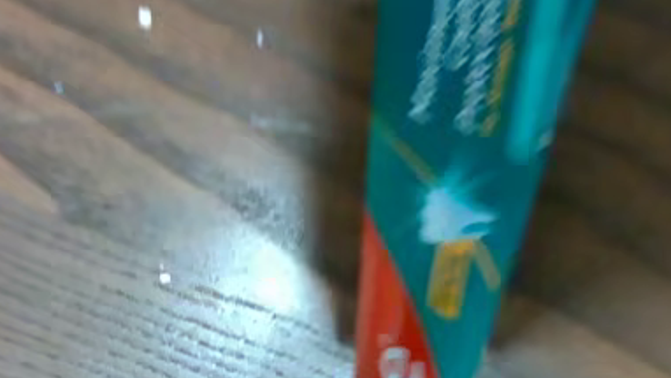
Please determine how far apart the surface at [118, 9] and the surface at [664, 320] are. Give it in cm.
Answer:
Around 11.0 centimetres.
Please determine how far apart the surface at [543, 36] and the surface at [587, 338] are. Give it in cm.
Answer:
Around 5.7 centimetres.
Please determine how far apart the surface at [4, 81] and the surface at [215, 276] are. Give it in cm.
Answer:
Around 4.9 centimetres.
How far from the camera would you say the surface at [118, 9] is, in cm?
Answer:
Around 10.0 centimetres.
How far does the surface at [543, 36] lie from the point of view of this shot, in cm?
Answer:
Around 7.8 centimetres.
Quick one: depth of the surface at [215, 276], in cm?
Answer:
Around 10.9 centimetres.
